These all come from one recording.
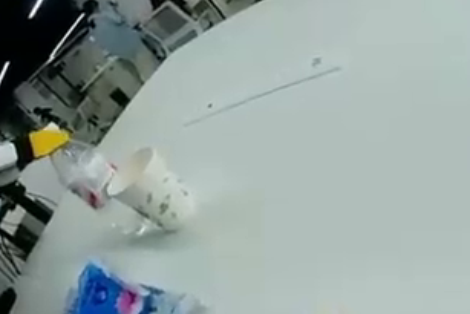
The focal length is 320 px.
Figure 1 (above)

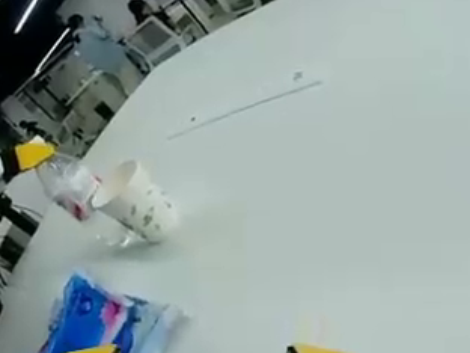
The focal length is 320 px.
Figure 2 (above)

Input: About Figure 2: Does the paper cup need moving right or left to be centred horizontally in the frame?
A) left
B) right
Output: B
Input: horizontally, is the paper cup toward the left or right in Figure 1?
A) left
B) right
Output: A
